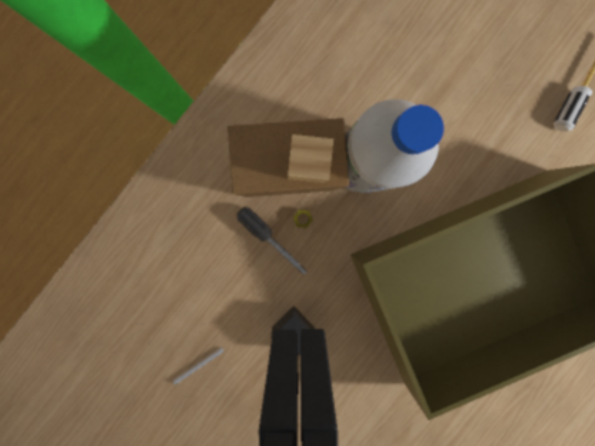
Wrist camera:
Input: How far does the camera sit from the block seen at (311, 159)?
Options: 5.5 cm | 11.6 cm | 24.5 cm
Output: 24.5 cm
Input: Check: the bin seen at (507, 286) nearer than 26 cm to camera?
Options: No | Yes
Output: No
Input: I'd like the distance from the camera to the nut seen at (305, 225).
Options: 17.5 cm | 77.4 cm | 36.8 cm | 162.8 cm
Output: 36.8 cm
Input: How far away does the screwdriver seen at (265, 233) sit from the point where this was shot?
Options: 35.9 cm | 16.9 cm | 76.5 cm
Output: 35.9 cm
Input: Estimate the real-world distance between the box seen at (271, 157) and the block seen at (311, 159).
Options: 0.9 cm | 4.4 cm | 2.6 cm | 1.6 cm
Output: 4.4 cm
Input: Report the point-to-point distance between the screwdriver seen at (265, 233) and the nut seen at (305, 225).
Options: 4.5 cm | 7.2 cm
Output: 4.5 cm
